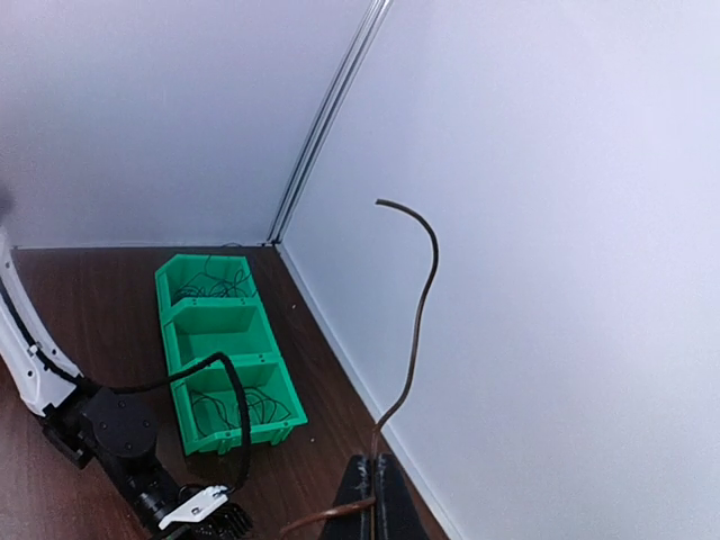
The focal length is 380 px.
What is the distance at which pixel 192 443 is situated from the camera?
44.9 cm

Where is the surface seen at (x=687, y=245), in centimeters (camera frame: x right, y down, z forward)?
(36.8, -2.5, 32.7)

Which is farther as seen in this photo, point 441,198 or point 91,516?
point 441,198

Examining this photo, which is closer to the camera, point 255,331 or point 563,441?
point 563,441

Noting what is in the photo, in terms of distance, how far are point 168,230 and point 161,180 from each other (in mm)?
136

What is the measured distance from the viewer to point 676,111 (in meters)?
0.320

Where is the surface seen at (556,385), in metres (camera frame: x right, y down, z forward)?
(0.258, 0.160, 0.457)

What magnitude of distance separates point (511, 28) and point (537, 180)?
0.815 feet

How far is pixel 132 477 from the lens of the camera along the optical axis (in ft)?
0.881

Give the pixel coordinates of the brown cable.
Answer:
[419,305]

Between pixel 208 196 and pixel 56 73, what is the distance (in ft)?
1.439

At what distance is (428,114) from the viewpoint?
61.5 centimetres

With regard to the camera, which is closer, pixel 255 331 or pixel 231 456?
pixel 231 456

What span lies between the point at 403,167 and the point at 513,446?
499 millimetres

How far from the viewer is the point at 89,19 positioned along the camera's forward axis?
1.363 feet

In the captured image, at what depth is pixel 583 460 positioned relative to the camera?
1.362 ft

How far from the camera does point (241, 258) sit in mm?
728

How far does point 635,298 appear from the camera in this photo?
37.9cm
